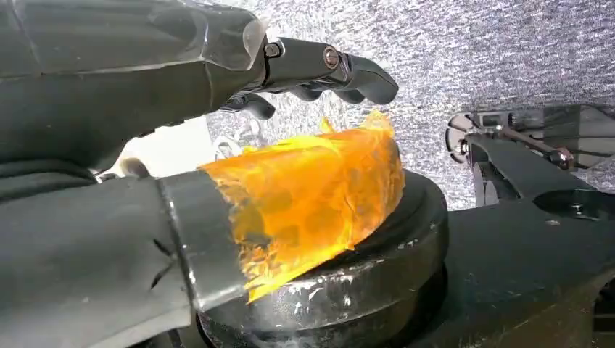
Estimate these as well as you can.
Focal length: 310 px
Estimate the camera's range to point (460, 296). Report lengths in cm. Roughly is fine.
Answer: 11cm
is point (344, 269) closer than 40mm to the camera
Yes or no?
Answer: no
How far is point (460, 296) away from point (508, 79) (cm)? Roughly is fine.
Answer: 47cm
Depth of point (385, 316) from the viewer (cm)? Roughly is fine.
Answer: 9cm
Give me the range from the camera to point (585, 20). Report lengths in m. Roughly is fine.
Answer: 0.39m
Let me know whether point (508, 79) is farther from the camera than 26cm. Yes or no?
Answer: yes
